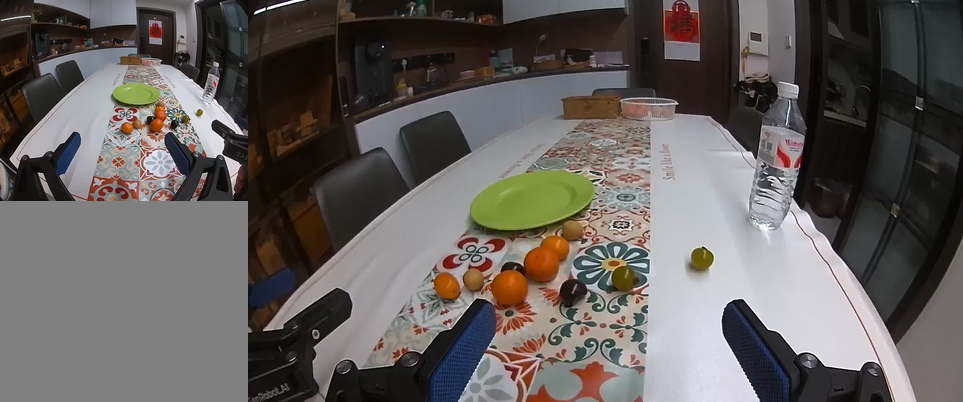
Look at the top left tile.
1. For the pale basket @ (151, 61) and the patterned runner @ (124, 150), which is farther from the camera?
The pale basket
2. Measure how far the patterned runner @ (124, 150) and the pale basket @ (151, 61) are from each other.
110.4 centimeters
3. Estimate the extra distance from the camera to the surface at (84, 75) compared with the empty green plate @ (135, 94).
109.6 centimeters
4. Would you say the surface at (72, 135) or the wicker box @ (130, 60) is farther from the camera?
The wicker box @ (130, 60)
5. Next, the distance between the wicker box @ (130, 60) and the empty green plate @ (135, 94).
83.2 centimeters
